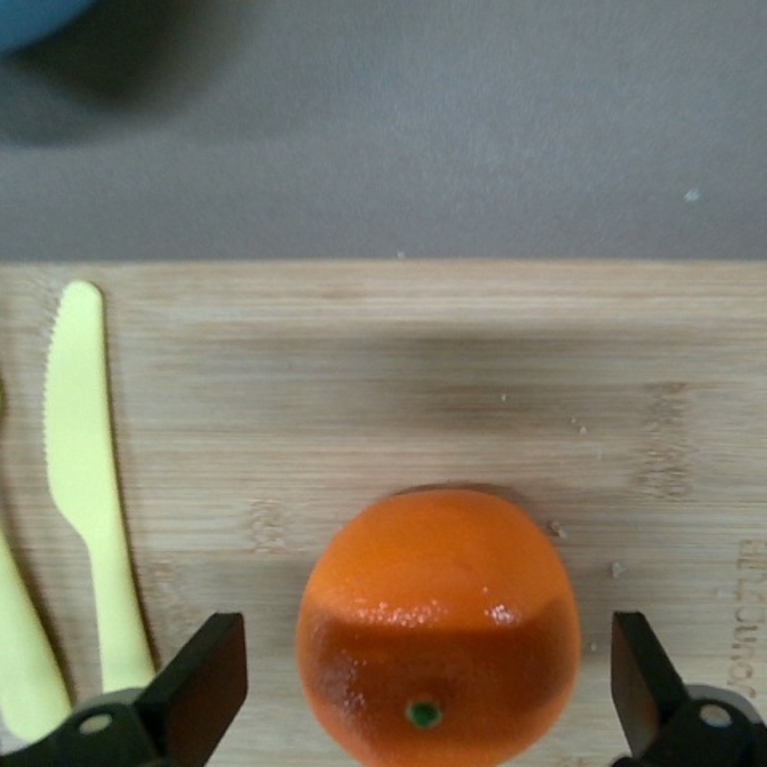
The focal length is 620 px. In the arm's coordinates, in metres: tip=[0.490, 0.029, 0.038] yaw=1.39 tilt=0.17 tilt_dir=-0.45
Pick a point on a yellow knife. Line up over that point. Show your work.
Yellow knife: at (90, 481)
Where the gripper would land: (430, 626)
Offset right in the picture ≈ -0.108 m
Offset up in the picture ≈ 0.029 m
Picture right, in the arm's axes = (cos(yaw), sin(yaw)) = (cos(1.39), sin(1.39)) = (0.180, 0.984)
Picture up, in the arm's axes = (-sin(yaw), cos(yaw)) = (-0.984, 0.180)
Move = offset right · picture right + offset up · picture up = -0.108 · (0.180, 0.984) + 0.029 · (-0.984, 0.180) = (-0.048, -0.101) m
Target = tip + move = (0.490, 0.029) + (-0.048, -0.101) = (0.442, -0.072) m
Distance to move = √((-0.048)² + (-0.101)²) = 0.112 m
Lined up before the move (within 0.02 m)? 0.112 ≥ 0.02, so no
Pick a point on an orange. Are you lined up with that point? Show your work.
Orange: at (437, 623)
Where the gripper would land: (430, 626)
Offset right in the picture ≈ 0.004 m
Offset up in the picture ≈ 0.013 m
Picture right, in the arm's axes = (cos(yaw), sin(yaw)) = (cos(1.39), sin(1.39)) = (0.180, 0.984)
Picture up, in the arm's axes = (-sin(yaw), cos(yaw)) = (-0.984, 0.180)
Move = offset right · picture right + offset up · picture up = 0.004 · (0.180, 0.984) + 0.013 · (-0.984, 0.180) = (-0.012, 0.006) m
Target = tip + move = (0.490, 0.029) + (-0.012, 0.006) = (0.478, 0.035) m
Distance to move = √((-0.012)² + 0.006²) = 0.013 m
Lined up (within 0.02 m)? 0.013 < 0.02, so yes
